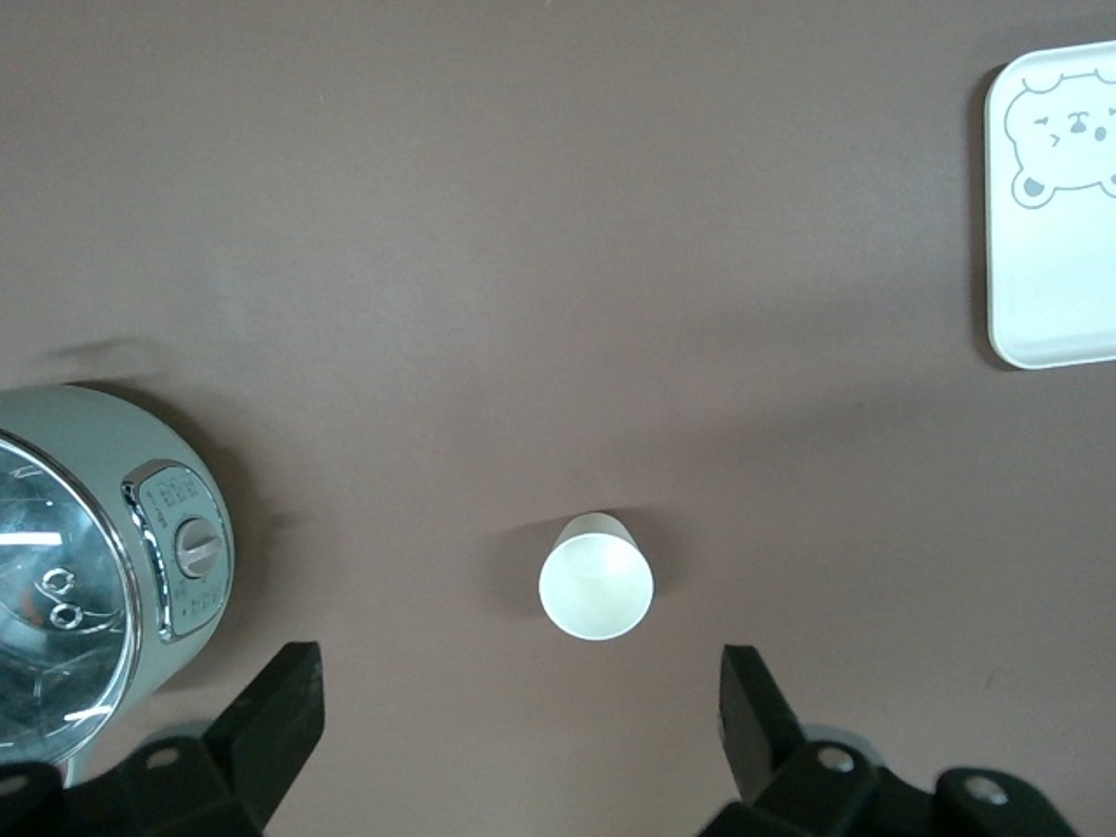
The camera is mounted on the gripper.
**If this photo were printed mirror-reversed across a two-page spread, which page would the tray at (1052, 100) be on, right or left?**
Left

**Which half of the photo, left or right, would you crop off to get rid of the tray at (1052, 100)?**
Right

